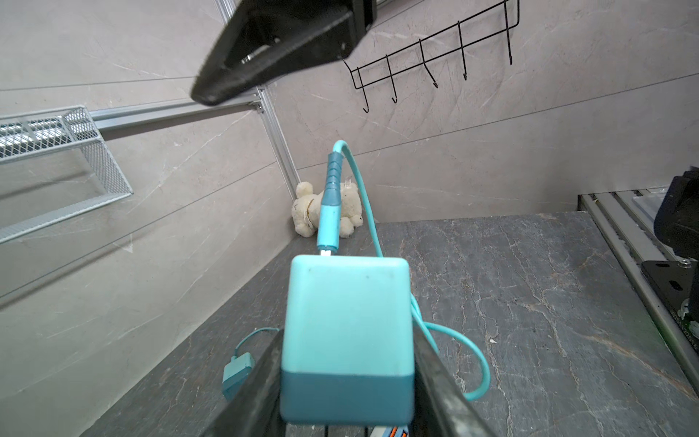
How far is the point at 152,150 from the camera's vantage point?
1.684 ft

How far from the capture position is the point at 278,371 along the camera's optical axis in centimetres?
7.6

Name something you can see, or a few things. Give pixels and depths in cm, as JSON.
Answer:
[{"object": "teal plug", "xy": [347, 332], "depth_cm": 7.5}]

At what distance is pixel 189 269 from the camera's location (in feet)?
1.819

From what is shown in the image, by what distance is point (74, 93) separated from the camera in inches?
16.59

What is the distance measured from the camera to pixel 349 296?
3.06 inches

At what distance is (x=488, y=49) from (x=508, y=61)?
44mm

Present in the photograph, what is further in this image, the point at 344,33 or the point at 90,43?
the point at 90,43

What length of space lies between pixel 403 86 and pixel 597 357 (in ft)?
1.748

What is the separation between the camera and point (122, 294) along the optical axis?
0.456m

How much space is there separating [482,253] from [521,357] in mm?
194

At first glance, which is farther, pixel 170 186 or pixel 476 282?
pixel 170 186

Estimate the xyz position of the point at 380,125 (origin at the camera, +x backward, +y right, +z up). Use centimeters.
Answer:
(-63.4, 8.1, 19.8)

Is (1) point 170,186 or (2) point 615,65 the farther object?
(1) point 170,186

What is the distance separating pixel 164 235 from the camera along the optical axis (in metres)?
0.519

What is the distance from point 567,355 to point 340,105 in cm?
62.6

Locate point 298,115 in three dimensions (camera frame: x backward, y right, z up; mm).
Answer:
(-736, -155, 257)

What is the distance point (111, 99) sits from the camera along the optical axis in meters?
0.462
